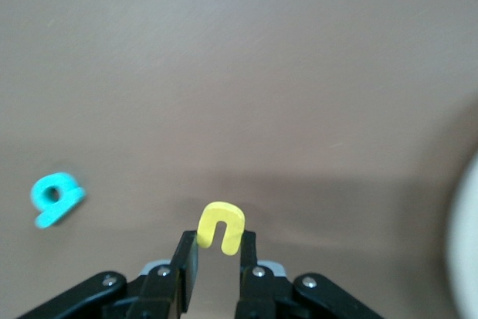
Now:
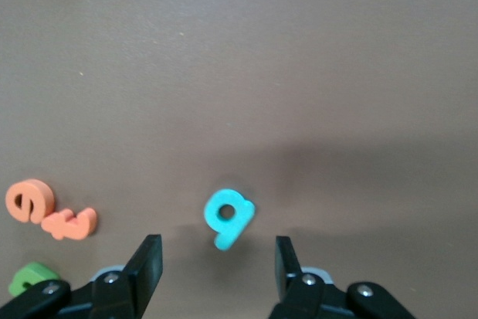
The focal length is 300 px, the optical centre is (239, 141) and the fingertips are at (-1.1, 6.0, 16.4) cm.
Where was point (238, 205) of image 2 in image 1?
[67, 189]
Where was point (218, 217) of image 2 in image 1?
[44, 197]
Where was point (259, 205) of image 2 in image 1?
[91, 193]
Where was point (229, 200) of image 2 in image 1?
[60, 183]
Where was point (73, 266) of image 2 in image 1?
out of view
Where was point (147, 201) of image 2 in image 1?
out of view
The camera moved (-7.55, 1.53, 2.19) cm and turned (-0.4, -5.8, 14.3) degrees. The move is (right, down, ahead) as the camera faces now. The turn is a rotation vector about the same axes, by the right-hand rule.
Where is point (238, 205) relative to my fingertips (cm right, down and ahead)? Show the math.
Same point in image 1: (67, 189)
Lens distortion: small
Corrected for the turn = (67, 189) rotated by (0.4, 5.8, -14.3) degrees = (121, 220)
Parallax in x = 121 - 238 = -117 px
Pixels from centre = 121 - 239 = -118 px
Depth = (focal length * move right - pixels from centre * move ahead) / parallax = (300 * (-7.55) - (-118) * 2.19) / (-117) = (-2265 - (-258.42)) / (-117) = -2006.58 / (-117) = 17.2 cm
Right of the camera = (x - centre x) * depth / focal length = (238 - 239) * 17.2 / 300 = -0.1 cm
Down from the camera = (y - centre y) * depth / focal length = (205 - 141) * 17.2 / 300 = 3.7 cm
Offset = (right, down, depth) - fingertips = (-0.1, 3.7, 17.2) - (-1.1, 6.0, 16.4) = (1.0, -2.3, 0.8) cm
Between the fingers? no
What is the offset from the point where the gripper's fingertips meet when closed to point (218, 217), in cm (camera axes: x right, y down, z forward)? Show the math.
Same point in image 1: (44, 197)
Lens distortion: small
Corrected for the turn = (44, 197) rotated by (0.4, 5.8, -14.3) degrees = (103, 232)
Parallax in x = 103 - 218 = -115 px
Pixels from centre = 103 - 239 = -136 px
Depth = (focal length * move right - pixels from centre * move ahead) / parallax = (300 * (-7.55) - (-136) * 2.19) / (-115) = (-2265 - (-297.84)) / (-115) = -1967.16 / (-115) = 17.1 cm
Right of the camera = (x - centre x) * depth / focal length = (218 - 239) * 17.1 / 300 = -1.2 cm
Down from the camera = (y - centre y) * depth / focal length = (217 - 141) * 17.1 / 300 = 4.3 cm
Offset = (right, down, depth) - fingertips = (-1.2, 4.3, 17.1) - (-1.1, 6.0, 16.4) = (-0.1, -1.7, 0.7) cm
Between the fingers? maybe
